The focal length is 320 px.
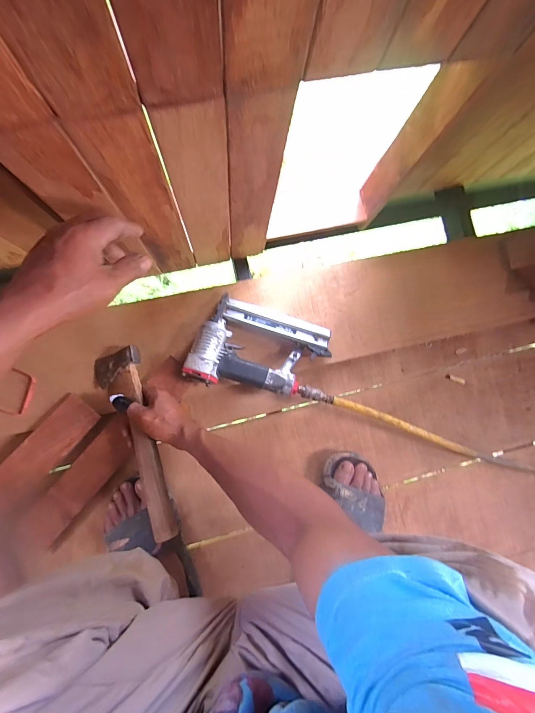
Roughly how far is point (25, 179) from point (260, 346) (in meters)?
0.405

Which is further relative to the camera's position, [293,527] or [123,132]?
[293,527]

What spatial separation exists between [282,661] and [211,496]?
287 millimetres

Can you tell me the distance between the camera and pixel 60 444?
1.815ft

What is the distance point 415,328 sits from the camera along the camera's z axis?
2.093ft

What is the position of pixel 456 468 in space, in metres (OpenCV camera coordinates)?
(0.370, 0.220, 0.637)

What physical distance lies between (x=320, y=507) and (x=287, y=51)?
1.321 feet

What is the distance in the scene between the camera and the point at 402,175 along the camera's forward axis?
1.628ft

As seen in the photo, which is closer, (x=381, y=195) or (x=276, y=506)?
(x=276, y=506)

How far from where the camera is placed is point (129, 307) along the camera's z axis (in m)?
0.590

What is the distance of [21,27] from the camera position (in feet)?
0.624

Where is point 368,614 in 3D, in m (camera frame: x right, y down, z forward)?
(0.069, 0.177, 0.223)

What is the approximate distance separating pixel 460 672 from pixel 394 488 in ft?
1.611

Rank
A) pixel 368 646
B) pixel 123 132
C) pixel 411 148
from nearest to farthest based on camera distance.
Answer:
pixel 368 646 < pixel 123 132 < pixel 411 148

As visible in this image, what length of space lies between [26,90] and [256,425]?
1.723 feet

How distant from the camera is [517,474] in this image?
64.8 centimetres

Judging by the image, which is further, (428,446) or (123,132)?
(428,446)

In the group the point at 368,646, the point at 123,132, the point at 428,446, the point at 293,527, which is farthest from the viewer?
the point at 428,446

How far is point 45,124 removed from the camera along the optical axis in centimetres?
25.8

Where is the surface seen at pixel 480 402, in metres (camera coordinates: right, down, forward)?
(0.428, 0.092, 0.653)

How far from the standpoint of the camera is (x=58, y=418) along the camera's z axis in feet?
1.812

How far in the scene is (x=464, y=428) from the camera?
25.34 inches

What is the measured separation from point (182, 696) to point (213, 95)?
0.534 metres
